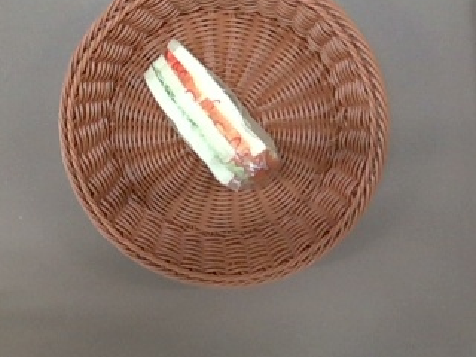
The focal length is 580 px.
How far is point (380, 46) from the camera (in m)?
0.545
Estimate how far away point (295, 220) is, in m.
0.567
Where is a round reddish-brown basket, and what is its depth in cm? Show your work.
Position in the image: (271, 34)
Edge pixels: (61, 122), (387, 122)
Size in pixels = 387 - 61 = 326 px
Physical size ~ 28.8 cm
Distance from the camera = focal length * physical size / size in pixels = 580 * 28.8 / 326 = 51.2 cm
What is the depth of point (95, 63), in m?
0.511
